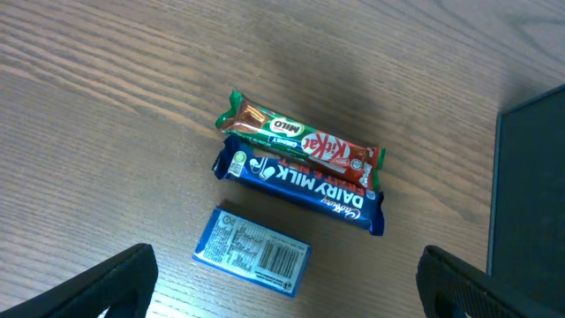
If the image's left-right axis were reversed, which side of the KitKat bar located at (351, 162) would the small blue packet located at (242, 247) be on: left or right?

right

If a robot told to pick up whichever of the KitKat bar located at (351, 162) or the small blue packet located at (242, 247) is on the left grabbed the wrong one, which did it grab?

the KitKat bar

